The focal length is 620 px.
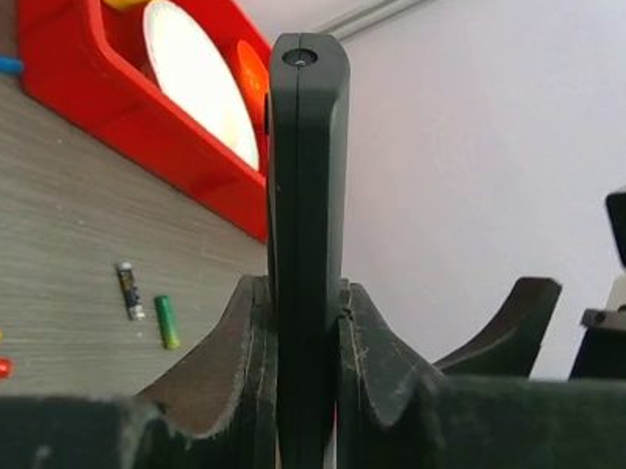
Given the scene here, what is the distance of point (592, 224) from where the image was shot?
29.45 inches

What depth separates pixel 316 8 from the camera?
86.4 centimetres

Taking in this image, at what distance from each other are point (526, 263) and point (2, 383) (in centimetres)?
61.7

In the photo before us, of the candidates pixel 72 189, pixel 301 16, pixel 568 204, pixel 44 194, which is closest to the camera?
pixel 44 194

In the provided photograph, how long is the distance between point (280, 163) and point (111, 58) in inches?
13.51

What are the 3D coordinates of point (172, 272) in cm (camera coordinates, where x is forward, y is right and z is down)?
(52.5, -11.9, 3.2)

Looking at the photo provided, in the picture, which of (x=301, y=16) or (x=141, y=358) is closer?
(x=141, y=358)

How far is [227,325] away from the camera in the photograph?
11.2cm

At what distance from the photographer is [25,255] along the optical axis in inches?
14.60

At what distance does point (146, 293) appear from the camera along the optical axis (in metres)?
0.476

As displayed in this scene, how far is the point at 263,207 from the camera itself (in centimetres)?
63.9

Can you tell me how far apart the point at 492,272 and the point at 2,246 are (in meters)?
0.583

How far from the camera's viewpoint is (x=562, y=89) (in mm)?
794

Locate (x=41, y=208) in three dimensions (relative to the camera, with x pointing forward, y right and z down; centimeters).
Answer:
(40.0, -17.7, -1.7)

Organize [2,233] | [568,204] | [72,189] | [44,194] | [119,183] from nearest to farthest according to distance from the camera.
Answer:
[2,233] < [44,194] < [72,189] < [119,183] < [568,204]

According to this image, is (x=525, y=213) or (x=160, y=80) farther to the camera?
(x=525, y=213)

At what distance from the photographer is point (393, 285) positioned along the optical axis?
31.74 inches

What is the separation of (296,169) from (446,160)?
2.481ft

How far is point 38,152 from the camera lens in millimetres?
418

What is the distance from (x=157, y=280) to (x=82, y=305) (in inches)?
3.93

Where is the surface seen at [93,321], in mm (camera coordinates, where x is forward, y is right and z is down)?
(405, -144, 57)

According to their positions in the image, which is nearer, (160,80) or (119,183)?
(119,183)

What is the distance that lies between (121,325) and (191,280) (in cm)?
12.3
